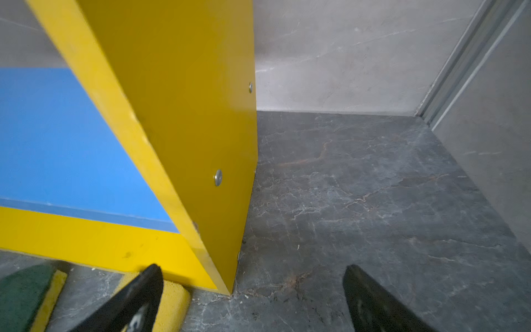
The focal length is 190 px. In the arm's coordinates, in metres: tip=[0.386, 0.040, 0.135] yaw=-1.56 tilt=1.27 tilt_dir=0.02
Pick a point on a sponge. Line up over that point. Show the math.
Sponge: at (174, 305)
Going straight down, the gripper lands at: (256, 319)
Offset right in the picture ≈ -0.077 m
Offset up in the picture ≈ 0.008 m
Picture right, in the arm's axes = (cos(yaw), sin(yaw)) = (cos(-1.56), sin(-1.56)) = (0.011, -1.000)
Picture up, in the arm's axes = (-sin(yaw), cos(yaw)) = (1.000, 0.011)
Move = offset right * picture right + offset up * picture up = -0.077 * (0.011, -1.000) + 0.008 * (1.000, 0.011) = (0.007, 0.077) m
New position = tip + move = (0.386, 0.040) + (0.007, 0.077) = (0.393, 0.117) m
Length of the move = sqrt(0.007^2 + 0.077^2) = 0.077 m
Already lined up (within 0.02 m)? 0.077 >= 0.02, so no
